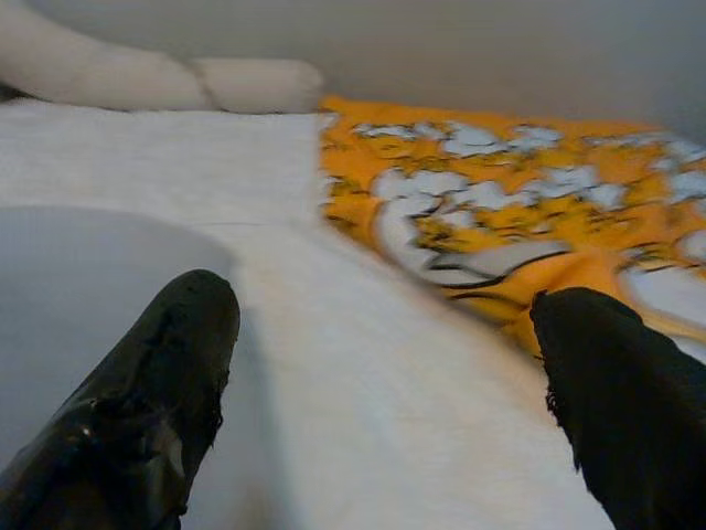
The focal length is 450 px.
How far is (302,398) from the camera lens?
12.65 inches

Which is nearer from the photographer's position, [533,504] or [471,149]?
[533,504]

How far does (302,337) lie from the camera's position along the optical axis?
376 mm

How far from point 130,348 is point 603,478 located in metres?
0.080

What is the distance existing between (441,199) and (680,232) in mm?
310

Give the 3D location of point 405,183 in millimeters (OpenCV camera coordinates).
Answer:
(77, -111, 650)

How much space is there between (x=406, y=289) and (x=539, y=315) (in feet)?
1.117

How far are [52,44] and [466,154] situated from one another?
83.9cm

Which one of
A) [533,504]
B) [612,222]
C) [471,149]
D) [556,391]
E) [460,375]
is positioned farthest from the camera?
[471,149]

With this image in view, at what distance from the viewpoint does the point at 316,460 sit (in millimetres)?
281

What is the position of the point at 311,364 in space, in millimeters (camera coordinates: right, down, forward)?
(-31, 80, 349)

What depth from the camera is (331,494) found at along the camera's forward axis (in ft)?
0.865

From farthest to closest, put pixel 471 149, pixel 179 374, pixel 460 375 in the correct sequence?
pixel 471 149 > pixel 460 375 > pixel 179 374

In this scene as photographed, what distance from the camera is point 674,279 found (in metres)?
0.375

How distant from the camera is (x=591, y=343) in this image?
8.1 cm

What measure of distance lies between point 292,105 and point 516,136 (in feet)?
1.523

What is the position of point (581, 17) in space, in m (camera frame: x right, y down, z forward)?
(0.495, -0.524, 0.961)

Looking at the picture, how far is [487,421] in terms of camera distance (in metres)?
0.314

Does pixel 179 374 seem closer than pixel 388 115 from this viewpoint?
Yes

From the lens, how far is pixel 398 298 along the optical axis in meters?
0.429

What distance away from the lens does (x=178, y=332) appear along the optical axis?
73 mm

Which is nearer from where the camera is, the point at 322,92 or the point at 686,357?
the point at 686,357

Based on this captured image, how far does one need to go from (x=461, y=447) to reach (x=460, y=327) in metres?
0.123
